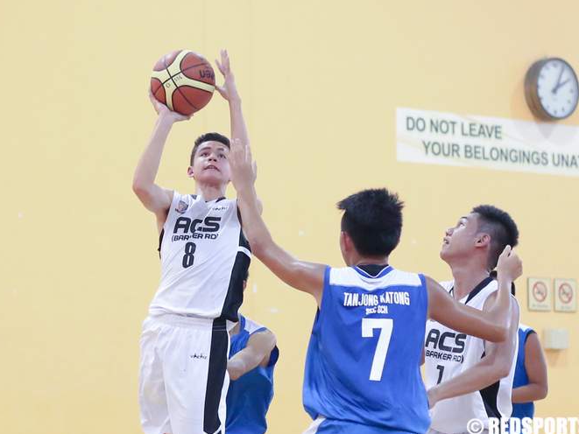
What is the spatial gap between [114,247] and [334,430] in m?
6.71

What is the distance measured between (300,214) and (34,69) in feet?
7.51

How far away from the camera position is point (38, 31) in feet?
41.1

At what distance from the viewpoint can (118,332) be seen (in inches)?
488

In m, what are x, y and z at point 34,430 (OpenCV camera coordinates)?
(-1.56, 1.31, 11.86)

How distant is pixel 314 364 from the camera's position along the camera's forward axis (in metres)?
6.29

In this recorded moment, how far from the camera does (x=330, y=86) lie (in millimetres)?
14094

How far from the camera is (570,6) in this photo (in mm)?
15889

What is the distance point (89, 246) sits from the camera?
12431 mm

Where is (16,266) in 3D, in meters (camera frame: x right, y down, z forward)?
(-1.70, 0.31, 12.06)

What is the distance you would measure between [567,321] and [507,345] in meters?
7.93

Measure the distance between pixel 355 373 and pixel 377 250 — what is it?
503 millimetres

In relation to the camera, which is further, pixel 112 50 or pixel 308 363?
pixel 112 50

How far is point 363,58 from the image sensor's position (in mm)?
14320

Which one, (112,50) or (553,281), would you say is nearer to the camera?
(112,50)

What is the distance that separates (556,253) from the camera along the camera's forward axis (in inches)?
603

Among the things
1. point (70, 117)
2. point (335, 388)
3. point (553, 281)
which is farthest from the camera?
point (553, 281)

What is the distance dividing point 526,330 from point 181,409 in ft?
5.48

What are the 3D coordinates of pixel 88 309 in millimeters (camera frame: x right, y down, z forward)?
(-1270, 585, 12290)

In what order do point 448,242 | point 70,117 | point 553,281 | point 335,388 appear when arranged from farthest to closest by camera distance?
point 553,281, point 70,117, point 448,242, point 335,388

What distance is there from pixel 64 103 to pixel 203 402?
454cm

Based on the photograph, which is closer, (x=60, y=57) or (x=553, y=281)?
(x=60, y=57)

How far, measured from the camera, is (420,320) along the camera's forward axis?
6.23 meters
